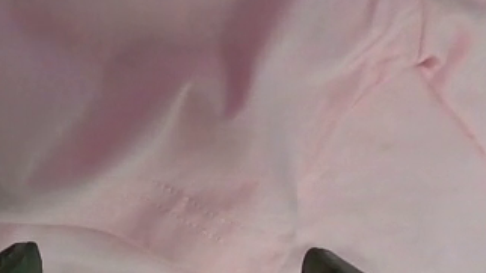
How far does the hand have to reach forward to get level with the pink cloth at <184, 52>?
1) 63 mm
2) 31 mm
1
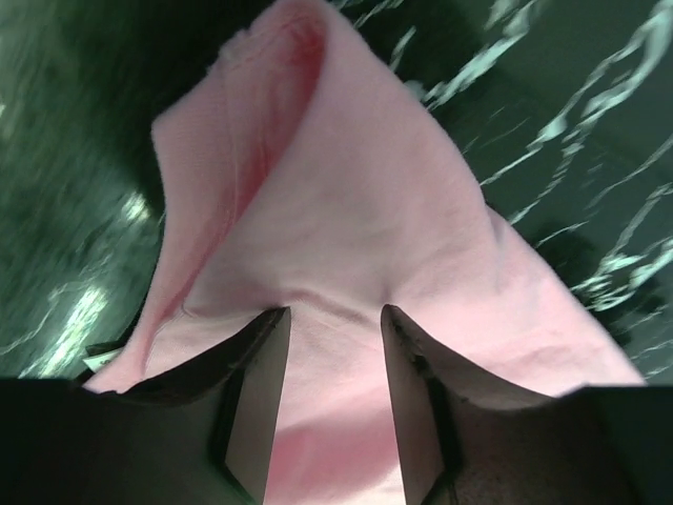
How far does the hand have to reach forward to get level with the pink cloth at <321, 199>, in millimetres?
6 mm
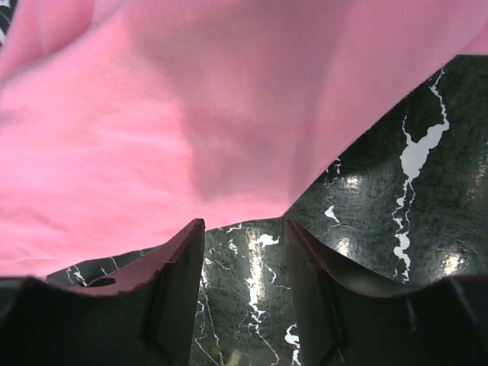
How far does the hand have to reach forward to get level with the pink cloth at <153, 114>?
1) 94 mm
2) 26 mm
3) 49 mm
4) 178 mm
2
